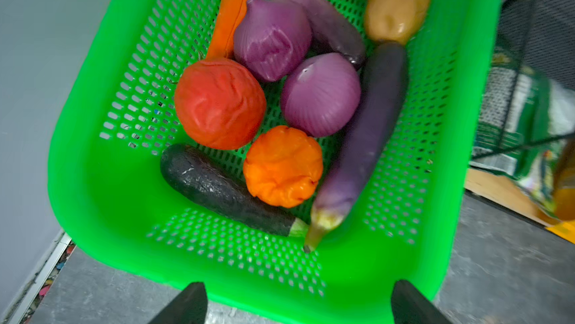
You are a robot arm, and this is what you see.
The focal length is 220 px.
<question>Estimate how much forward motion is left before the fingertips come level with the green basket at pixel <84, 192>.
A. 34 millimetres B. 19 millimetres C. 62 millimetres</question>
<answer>C.</answer>
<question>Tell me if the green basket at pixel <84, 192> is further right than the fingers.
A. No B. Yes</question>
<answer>A.</answer>
